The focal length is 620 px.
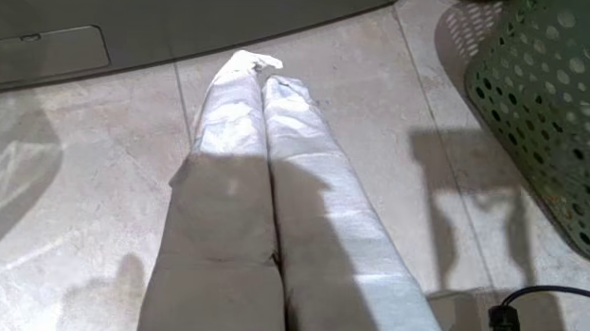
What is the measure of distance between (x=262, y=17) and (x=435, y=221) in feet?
1.114

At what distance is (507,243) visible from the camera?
823 millimetres

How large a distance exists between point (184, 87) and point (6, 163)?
0.838 ft

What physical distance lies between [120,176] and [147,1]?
23.4 centimetres

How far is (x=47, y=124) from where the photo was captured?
2.565ft

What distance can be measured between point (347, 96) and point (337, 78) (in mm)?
31

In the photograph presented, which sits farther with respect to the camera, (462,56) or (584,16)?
(462,56)

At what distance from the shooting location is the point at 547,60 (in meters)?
0.677

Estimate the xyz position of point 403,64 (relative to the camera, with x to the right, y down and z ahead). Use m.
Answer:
(0.149, -0.142, 0.884)

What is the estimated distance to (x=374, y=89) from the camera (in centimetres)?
86.6

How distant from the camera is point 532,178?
82.5cm

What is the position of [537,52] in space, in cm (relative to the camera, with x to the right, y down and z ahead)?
(25.3, -12.1, 68.6)

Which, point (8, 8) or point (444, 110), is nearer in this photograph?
point (8, 8)

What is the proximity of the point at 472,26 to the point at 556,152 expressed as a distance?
0.251 meters

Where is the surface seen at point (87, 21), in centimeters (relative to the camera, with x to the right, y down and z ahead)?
(-23.6, -16.4, 66.8)

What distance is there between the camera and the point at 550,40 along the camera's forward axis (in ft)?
2.144

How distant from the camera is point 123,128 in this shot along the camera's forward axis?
79.6 cm

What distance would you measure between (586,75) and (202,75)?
454 millimetres

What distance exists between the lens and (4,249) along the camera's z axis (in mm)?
726

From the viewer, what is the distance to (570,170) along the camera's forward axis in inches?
29.15
